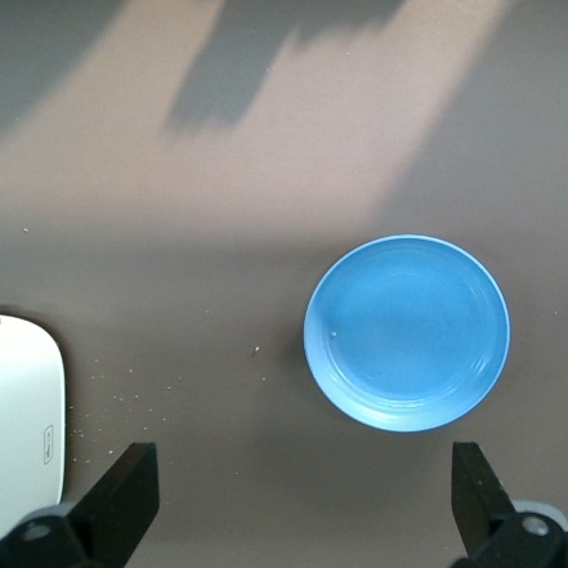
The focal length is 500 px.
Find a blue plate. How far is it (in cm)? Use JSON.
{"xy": [406, 317], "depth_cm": 50.0}
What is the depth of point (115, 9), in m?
0.458
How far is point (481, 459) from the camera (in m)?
0.135
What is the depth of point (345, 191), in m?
0.485
